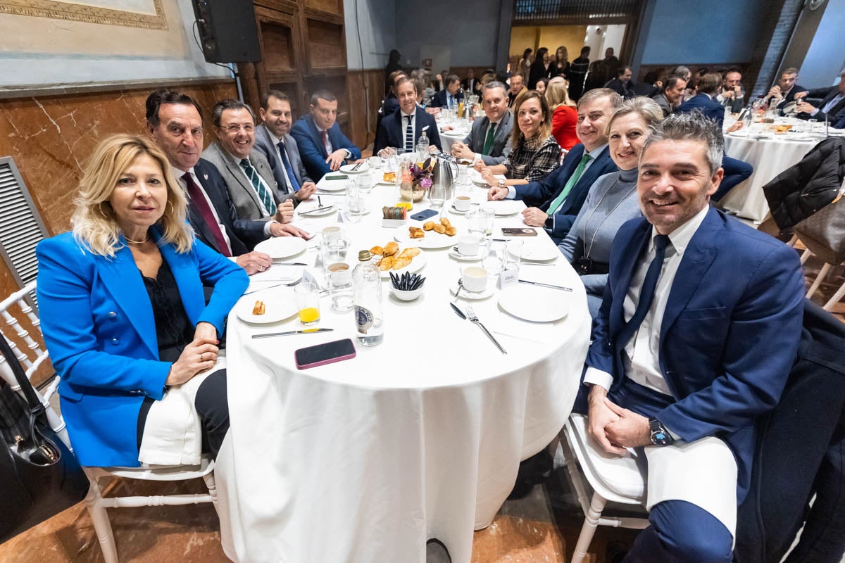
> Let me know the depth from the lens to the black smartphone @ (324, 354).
1.08 meters
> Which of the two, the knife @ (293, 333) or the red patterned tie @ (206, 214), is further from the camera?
The red patterned tie
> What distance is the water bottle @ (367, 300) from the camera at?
1.14 meters
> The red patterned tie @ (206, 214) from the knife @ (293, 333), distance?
1.00 meters
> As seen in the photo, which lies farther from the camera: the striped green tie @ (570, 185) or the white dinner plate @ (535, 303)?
The striped green tie
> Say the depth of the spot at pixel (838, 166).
2.39 meters
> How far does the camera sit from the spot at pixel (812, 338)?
1.03 meters
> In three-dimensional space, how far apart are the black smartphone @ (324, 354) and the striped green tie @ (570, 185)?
1.62 meters
